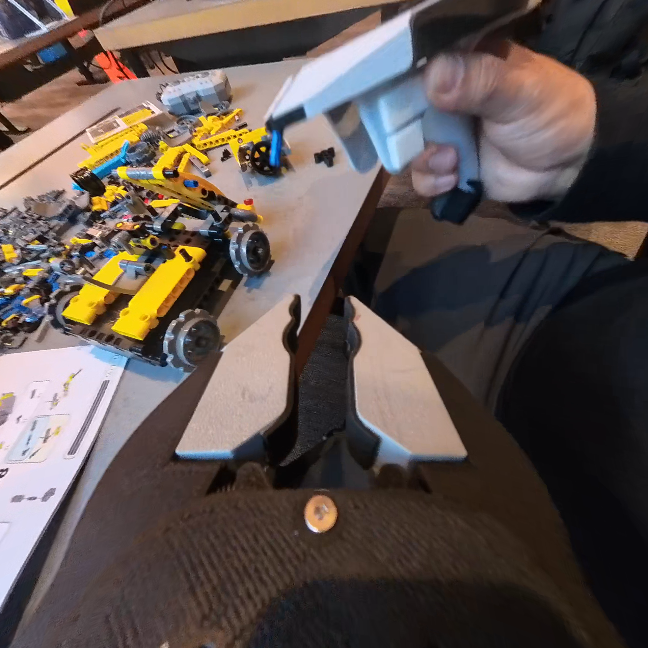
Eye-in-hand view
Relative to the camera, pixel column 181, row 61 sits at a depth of 663 millimetres.
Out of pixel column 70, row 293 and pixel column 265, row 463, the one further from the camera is pixel column 70, row 293.
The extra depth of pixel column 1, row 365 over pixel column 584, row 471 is 81 millimetres.
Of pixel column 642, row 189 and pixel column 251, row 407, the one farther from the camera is pixel column 642, row 189.
